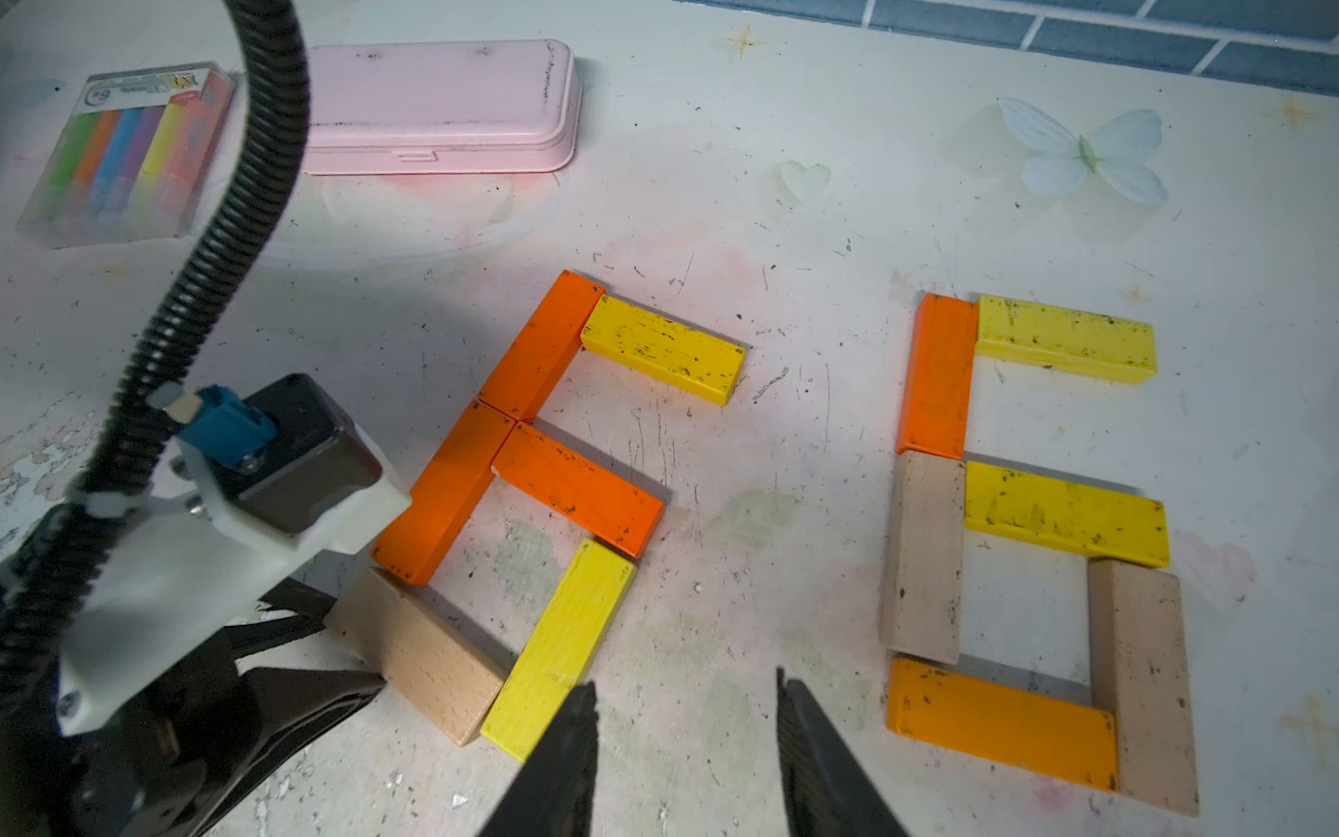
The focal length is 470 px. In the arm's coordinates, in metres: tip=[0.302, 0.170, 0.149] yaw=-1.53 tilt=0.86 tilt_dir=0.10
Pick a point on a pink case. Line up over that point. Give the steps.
Pink case: at (434, 109)
Where the gripper would land: (696, 669)
Error right in the picture ≈ -0.171 m
Error up in the picture ≈ 0.314 m
Picture right, in the arm's axes = (cos(yaw), sin(yaw)) = (cos(-1.53), sin(-1.53)) = (0.041, -0.999)
Picture up, in the arm's axes = (-sin(yaw), cos(yaw)) = (0.999, 0.041)
Move = error right · picture right + error up · picture up = -0.171 · (0.041, -0.999) + 0.314 · (0.999, 0.041) = (0.307, 0.184) m
Target = tip + move = (0.302, 0.170) + (0.307, 0.184) = (0.609, 0.354) m
Length of the move = √(0.307² + 0.184²) = 0.358 m
Lined up already (within 0.02 m)? 0.358 ≥ 0.02, so no
